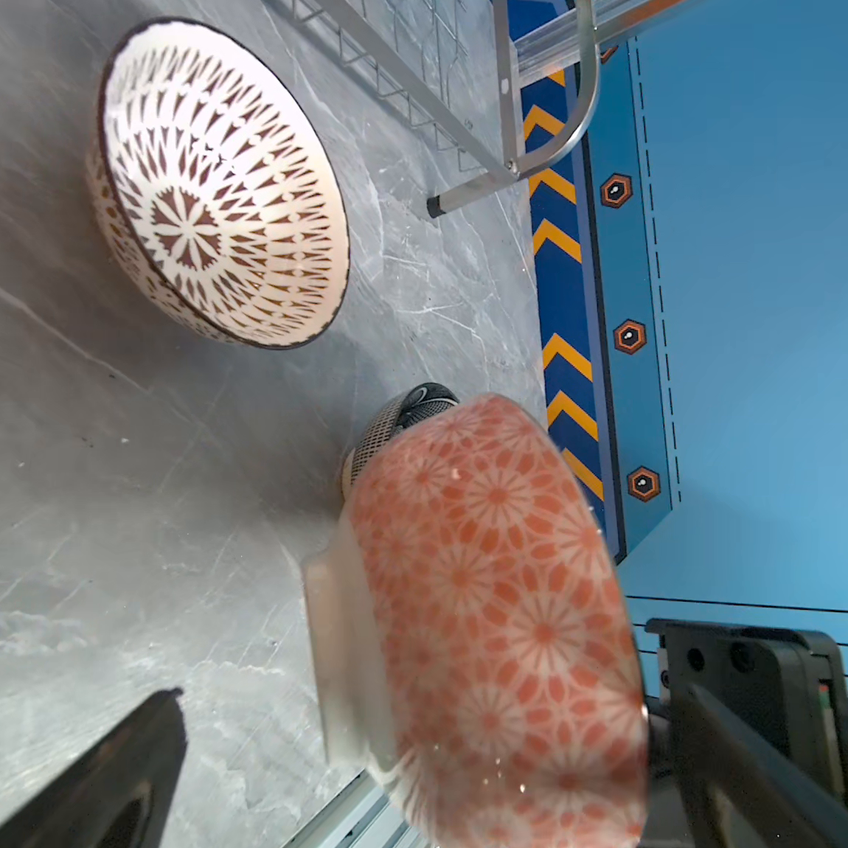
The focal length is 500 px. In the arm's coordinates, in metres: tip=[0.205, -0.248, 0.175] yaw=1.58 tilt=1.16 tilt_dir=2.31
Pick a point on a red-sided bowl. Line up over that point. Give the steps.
Red-sided bowl: pixel (498, 628)
Where the gripper would land: (40, 635)
Offset right in the picture ≈ 0.005 m
Offset up in the picture ≈ 0.015 m
Picture right, in the arm's axes = (cos(yaw), sin(yaw)) = (cos(1.58), sin(1.58)) = (-0.009, 1.000)
Picture up, in the arm's axes = (-sin(yaw), cos(yaw)) = (-1.000, -0.009)
Move = offset right × picture right + offset up × picture up = 0.005 × (-0.009, 1.000) + 0.015 × (-1.000, -0.009) = (-0.015, 0.005) m
New position = tip + move = (0.205, -0.248) + (-0.015, 0.005) = (0.190, -0.243) m
Length of the move = √((-0.015)² + 0.005²) = 0.016 m
Lined up before moving (within 0.02 m)? 0.016 < 0.02, so yes
